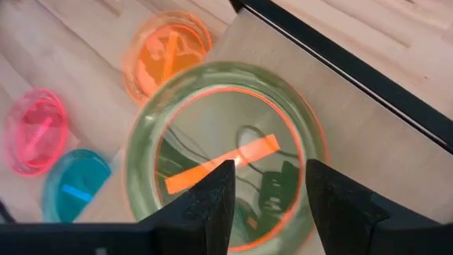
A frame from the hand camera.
Query: how far to the green plate at 228,146 from the fingertips
A. 250 mm
B. 90 mm
C. 150 mm
D. 54 mm
Result: B
